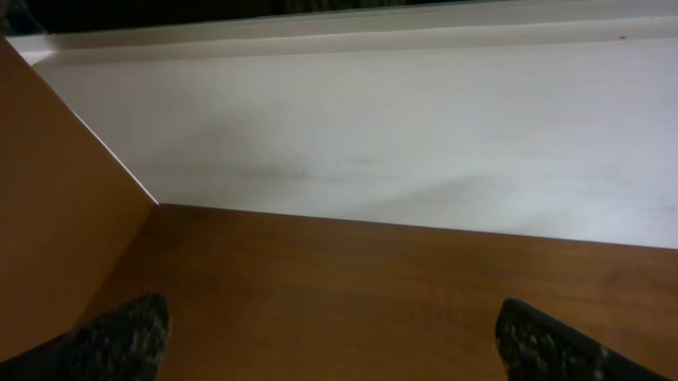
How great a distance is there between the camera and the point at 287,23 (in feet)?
1.458

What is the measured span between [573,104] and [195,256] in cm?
69.4

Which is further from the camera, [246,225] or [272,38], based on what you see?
[246,225]

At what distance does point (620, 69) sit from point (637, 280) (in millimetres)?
365

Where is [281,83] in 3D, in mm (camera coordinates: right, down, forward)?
(-83, -153, 485)

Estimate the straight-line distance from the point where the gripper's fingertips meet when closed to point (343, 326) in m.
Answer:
0.506

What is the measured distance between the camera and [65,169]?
24.52 inches

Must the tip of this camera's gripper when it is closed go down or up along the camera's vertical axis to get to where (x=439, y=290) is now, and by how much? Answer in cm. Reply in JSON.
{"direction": "down", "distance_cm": 13.4}

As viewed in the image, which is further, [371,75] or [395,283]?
[395,283]

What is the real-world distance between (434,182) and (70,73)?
630mm

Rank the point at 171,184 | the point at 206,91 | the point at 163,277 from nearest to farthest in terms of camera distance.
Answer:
the point at 206,91, the point at 163,277, the point at 171,184

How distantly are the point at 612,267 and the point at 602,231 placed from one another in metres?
0.060

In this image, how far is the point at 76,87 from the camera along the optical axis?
0.583 m

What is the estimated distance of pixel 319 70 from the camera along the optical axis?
17.96 inches

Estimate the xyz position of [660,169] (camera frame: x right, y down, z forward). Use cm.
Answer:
(42.9, -2.9, 45.6)

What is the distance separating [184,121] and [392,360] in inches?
20.38

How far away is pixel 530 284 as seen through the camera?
56.3 cm

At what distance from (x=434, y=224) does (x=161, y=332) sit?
61.3 centimetres

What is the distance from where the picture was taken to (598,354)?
63 mm

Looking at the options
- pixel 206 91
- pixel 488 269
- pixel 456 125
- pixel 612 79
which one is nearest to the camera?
pixel 612 79

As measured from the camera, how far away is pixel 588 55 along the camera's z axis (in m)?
0.366

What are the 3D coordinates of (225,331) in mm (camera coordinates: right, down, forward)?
(-198, 242, 591)

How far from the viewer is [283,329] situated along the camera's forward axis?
0.578 meters

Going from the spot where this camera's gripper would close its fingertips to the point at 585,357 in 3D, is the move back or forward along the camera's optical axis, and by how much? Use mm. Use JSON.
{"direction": "back", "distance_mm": 32}

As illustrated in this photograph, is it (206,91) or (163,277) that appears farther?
(163,277)

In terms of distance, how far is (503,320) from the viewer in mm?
93

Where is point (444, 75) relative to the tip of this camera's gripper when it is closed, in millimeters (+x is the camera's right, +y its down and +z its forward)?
(129, -176, 327)
